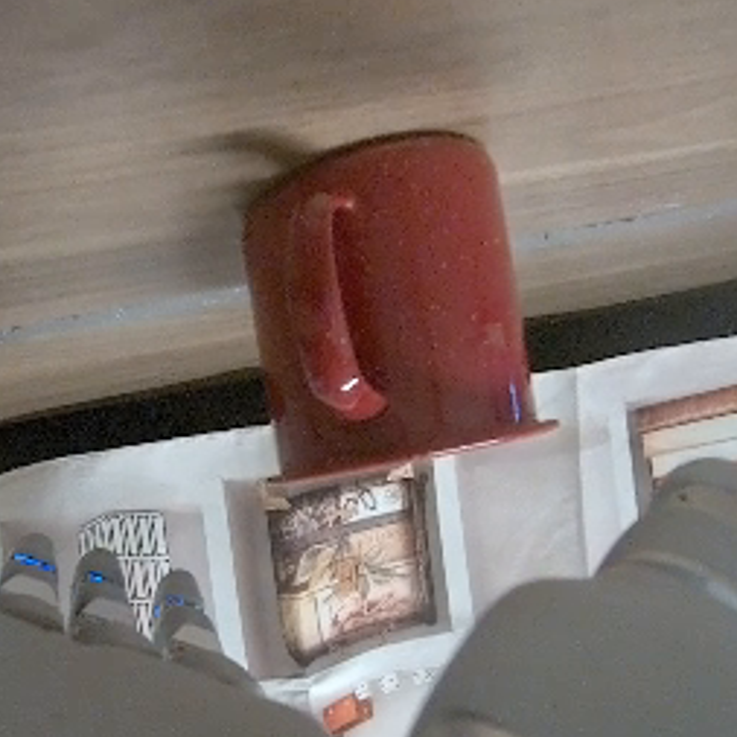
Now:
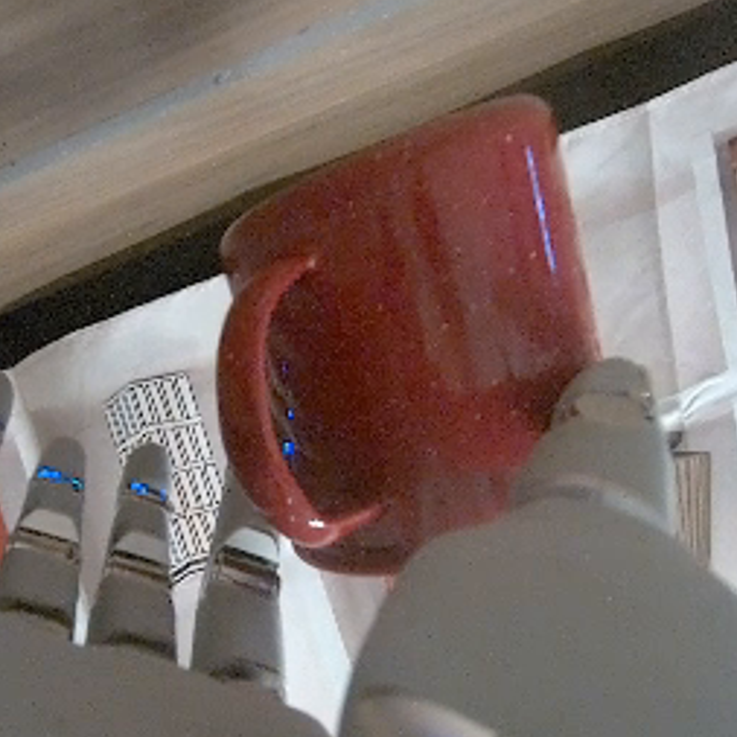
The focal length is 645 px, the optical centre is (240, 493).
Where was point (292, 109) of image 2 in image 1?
hidden
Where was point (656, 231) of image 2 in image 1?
[578, 470]
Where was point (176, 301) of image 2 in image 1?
[165, 448]
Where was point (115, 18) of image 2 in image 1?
[204, 241]
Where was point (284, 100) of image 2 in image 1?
hidden
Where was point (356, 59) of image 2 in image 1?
hidden
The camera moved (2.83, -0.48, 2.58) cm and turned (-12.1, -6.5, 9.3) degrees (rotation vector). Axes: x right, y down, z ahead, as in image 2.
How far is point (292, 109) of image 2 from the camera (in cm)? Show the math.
In image 1: hidden, so can't triangulate
Depth ≈ 30.2 cm
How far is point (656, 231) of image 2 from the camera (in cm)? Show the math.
In image 1: (578, 470)
Lens distortion: small, but non-square pixels can throw off triangulation
Depth ≈ 43.4 cm
